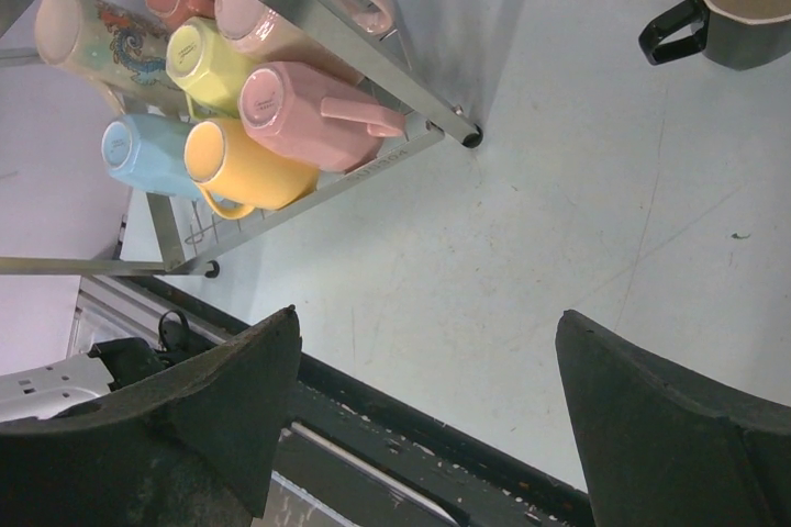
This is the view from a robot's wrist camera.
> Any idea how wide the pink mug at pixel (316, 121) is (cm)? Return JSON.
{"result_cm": 7.3}
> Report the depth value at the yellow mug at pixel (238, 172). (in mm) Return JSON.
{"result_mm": 408}
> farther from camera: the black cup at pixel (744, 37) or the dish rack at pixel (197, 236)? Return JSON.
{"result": "dish rack"}
